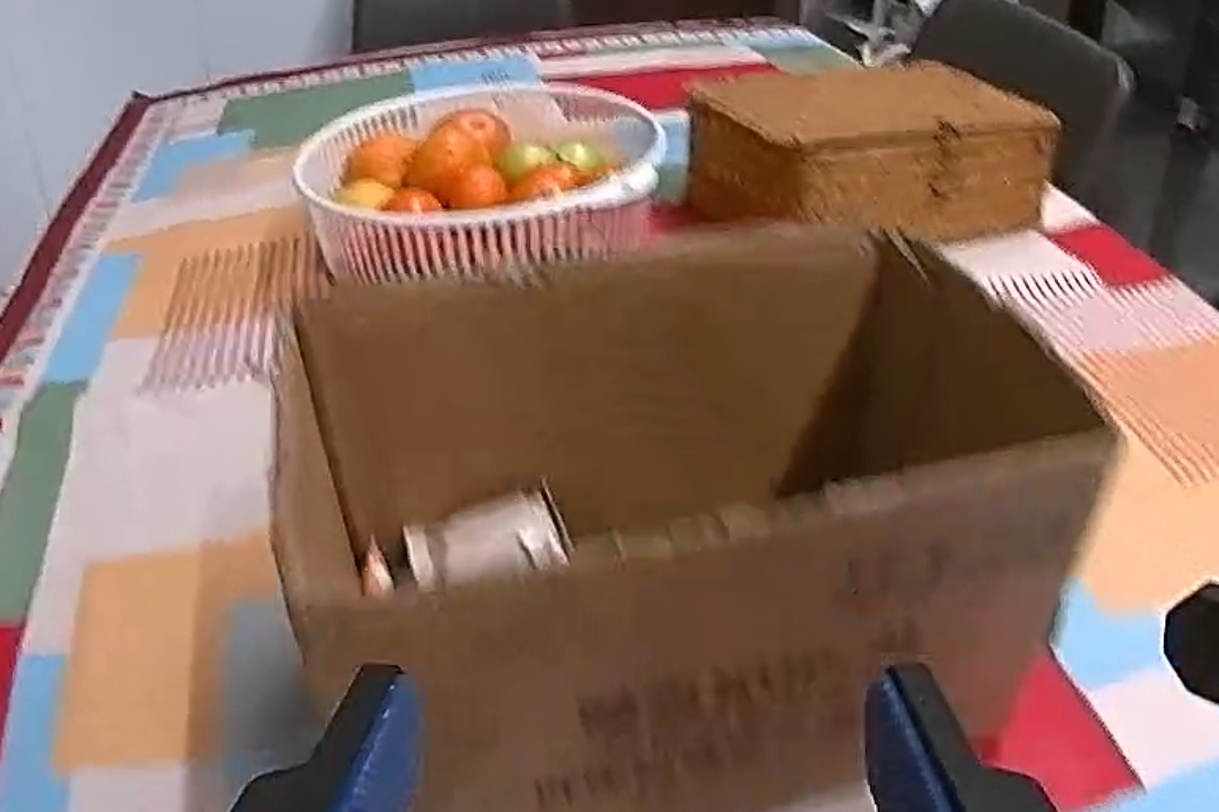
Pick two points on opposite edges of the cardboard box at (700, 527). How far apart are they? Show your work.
Physical span ~ 19.5 cm
Edge pixels: (646, 253), (757, 809)
Span in the image = sqrt((757 - 646)**2 + (809 - 253)**2) = 567 px
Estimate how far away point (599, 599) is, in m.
0.22
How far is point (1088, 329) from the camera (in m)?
0.58
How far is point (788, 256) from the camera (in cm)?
35.2
